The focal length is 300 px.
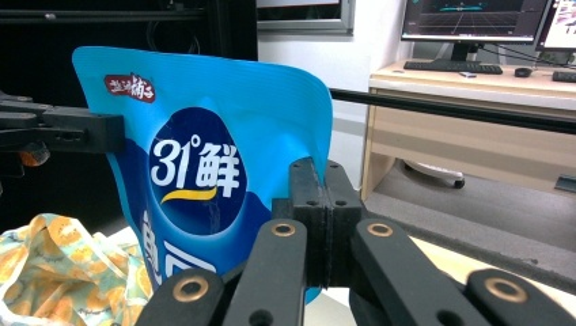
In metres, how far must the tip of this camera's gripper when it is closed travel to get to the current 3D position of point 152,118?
0.11

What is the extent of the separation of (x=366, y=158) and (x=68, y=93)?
141.3 cm

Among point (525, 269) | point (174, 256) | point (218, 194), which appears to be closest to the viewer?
point (218, 194)

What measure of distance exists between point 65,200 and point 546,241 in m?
2.25

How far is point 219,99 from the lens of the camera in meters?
0.15

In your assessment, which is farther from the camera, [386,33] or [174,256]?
[386,33]

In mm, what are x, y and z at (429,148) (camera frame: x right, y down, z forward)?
(693, -68, 1430)

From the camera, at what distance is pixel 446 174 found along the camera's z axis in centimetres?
185.0

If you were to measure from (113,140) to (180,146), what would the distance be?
0.150ft

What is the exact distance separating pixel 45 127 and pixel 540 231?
1.96 metres

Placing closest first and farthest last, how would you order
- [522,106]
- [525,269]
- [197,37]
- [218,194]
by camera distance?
1. [218,194]
2. [522,106]
3. [525,269]
4. [197,37]

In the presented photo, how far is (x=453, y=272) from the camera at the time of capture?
1.639 ft

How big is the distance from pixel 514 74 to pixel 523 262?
847 millimetres

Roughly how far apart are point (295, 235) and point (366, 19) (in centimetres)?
149.0

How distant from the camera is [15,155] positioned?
0.17m

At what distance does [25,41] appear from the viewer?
1029 mm

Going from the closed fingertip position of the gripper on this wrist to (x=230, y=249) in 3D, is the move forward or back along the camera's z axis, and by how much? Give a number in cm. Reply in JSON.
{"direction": "forward", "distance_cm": 6.0}

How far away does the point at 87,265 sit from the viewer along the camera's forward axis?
41.4cm

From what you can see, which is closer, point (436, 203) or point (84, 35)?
point (84, 35)

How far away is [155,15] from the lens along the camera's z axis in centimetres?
126.3

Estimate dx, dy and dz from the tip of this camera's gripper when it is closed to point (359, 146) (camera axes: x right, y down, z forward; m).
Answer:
(0.382, -0.097, 1.492)

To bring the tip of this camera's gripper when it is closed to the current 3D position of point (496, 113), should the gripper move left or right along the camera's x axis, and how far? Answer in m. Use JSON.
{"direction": "right", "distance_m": 0.662}

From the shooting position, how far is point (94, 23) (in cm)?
117.9

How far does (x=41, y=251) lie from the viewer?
1.383ft

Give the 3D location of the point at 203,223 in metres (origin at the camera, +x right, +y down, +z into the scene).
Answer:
(-0.051, 0.036, 0.177)

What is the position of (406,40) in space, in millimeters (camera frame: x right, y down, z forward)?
(677, -695, 1663)

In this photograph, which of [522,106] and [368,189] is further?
[368,189]
